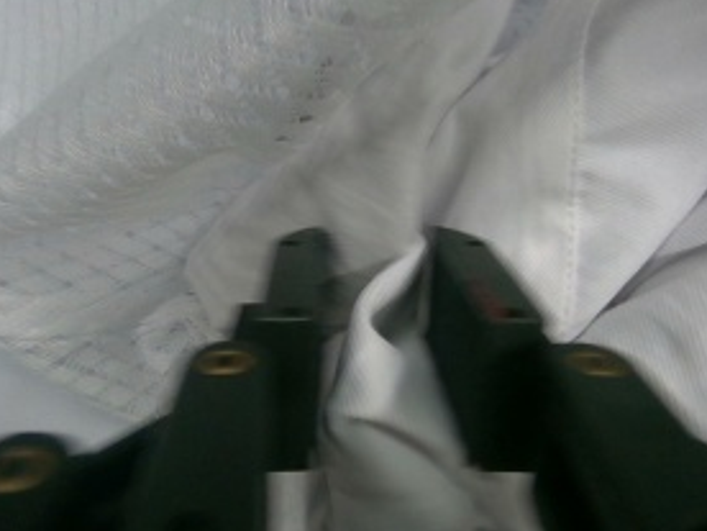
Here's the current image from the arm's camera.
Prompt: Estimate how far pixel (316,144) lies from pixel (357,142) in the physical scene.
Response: Around 0.8 centimeters

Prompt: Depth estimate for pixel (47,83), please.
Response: Around 15.5 centimeters

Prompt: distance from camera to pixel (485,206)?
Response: Around 10.3 centimeters

